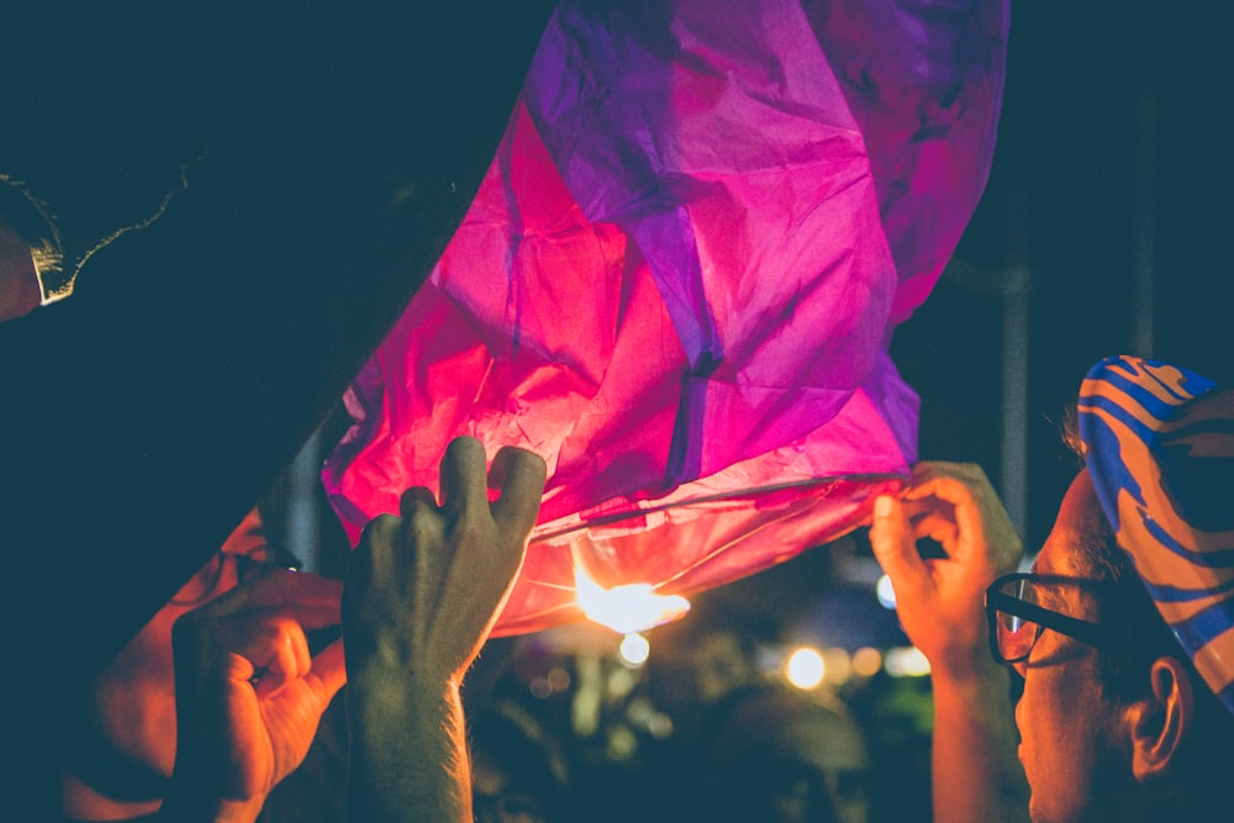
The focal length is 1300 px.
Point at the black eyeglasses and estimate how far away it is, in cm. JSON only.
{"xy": [1034, 617], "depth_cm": 71.8}
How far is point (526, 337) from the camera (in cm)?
67.5
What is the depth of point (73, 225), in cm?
57.5
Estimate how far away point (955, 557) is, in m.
0.84
